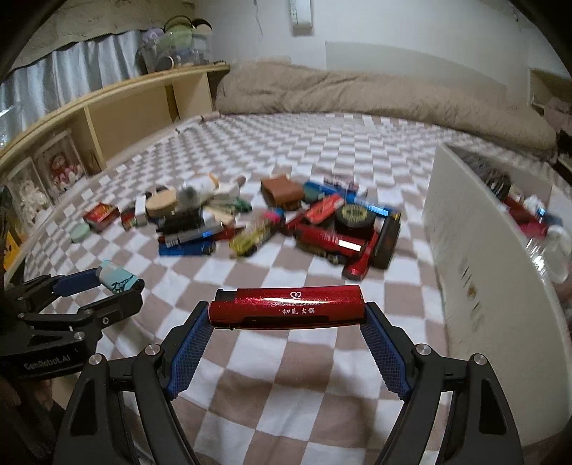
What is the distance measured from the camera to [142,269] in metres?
0.233

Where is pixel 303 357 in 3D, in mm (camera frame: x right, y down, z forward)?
(12, 83, 151)

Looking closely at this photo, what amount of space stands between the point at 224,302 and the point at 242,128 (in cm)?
77.7

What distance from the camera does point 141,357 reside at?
0.205 feet

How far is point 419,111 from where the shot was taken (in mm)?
690

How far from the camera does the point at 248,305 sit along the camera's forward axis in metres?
0.106

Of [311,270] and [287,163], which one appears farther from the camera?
[287,163]

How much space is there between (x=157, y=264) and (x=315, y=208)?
0.212 metres

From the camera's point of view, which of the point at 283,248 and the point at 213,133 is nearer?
the point at 283,248

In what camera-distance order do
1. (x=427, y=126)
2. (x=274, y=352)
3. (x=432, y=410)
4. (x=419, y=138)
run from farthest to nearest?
(x=427, y=126), (x=419, y=138), (x=274, y=352), (x=432, y=410)

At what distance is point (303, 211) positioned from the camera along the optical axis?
11.77 inches

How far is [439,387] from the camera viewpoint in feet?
0.158

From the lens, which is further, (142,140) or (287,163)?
(142,140)

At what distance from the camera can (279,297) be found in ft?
0.360

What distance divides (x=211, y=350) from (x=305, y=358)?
0.075 meters

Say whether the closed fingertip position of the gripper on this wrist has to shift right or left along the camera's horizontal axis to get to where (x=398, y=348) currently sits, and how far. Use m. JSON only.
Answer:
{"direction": "right", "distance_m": 0.042}

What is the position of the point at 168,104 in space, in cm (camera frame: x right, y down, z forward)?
(-67.2, -79.6, 91.3)

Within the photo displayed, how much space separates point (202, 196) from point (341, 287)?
26.0 centimetres

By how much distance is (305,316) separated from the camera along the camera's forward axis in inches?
4.13

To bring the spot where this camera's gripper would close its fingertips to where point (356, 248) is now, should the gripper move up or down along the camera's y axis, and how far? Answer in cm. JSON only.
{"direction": "up", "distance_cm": 3.4}

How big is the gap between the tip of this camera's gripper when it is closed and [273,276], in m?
0.094

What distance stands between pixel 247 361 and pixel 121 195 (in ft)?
1.587

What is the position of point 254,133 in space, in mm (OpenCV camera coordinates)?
(-115, -379, 666)

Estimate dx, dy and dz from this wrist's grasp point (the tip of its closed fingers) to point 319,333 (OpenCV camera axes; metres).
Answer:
(0.024, 0.033, 0.037)

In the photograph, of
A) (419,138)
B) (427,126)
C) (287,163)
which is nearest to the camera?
(287,163)

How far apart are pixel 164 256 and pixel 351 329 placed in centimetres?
23.4

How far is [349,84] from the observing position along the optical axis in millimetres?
797
